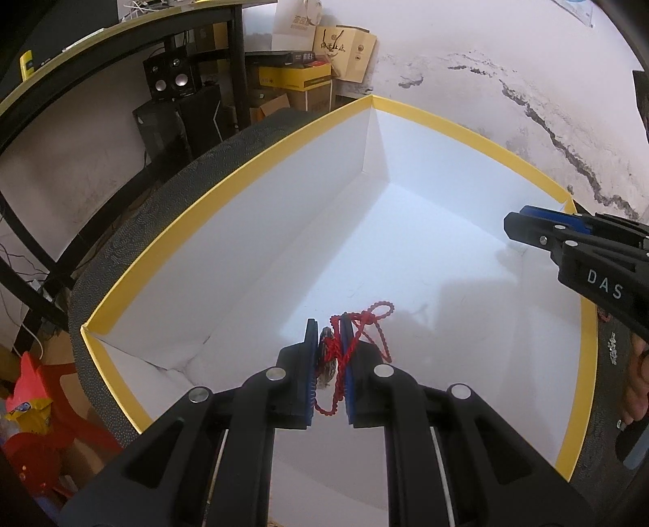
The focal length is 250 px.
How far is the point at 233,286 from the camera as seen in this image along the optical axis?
179 millimetres

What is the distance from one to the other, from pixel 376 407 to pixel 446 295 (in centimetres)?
17.2

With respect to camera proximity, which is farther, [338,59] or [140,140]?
[338,59]

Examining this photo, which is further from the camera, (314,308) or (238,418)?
(314,308)

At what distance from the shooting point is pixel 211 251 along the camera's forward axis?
0.454 feet

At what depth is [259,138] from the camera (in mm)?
349

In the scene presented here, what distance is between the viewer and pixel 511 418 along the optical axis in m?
0.138

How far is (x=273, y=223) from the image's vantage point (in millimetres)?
187

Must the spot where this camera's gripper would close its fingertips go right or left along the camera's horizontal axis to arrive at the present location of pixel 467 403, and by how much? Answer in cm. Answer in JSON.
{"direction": "right", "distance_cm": 4.2}

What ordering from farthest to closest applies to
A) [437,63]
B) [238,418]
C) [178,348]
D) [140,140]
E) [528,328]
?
1. [437,63]
2. [140,140]
3. [528,328]
4. [178,348]
5. [238,418]

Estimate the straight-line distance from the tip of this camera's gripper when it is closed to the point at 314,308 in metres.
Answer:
0.068

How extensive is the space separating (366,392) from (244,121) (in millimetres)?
909

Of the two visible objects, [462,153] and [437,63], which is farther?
[437,63]

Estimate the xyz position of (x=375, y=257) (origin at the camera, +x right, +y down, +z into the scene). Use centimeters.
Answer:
(4.6, -0.5, 22.7)

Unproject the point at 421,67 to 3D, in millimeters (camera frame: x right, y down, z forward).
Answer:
(534, -1084, 987)

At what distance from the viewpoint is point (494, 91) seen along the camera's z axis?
87.1 cm

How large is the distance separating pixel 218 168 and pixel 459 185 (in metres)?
0.305

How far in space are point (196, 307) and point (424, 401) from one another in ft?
0.472

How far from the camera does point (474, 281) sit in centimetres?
21.5

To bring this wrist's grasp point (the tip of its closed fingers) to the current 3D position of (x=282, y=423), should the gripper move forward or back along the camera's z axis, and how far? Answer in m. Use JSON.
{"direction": "back", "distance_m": 0.066}

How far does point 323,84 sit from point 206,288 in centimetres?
124.4

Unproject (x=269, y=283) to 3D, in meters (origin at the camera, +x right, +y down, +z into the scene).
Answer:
(-0.047, 0.017, 0.208)

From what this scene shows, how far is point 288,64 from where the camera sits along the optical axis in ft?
2.554

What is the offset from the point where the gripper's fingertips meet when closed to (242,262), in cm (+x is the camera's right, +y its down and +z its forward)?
(-6.0, -3.5, 4.4)

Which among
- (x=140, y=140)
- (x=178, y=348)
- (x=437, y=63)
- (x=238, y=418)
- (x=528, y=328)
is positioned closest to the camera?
(x=238, y=418)

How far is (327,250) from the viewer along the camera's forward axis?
23.0 centimetres

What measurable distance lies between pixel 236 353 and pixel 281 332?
0.130 ft
